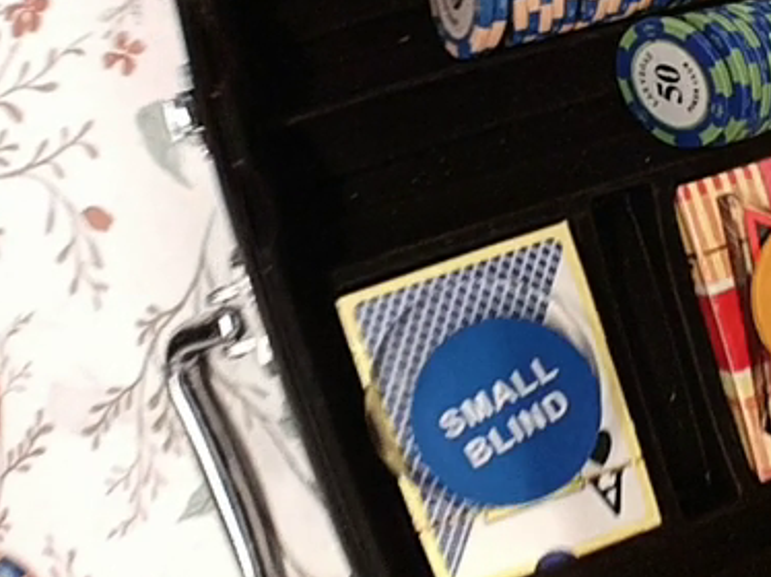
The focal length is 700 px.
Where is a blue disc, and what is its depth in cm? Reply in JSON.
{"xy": [506, 396], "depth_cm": 17.0}
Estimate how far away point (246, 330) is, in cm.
17.9
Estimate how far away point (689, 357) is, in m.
0.200
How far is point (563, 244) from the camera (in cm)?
18.7
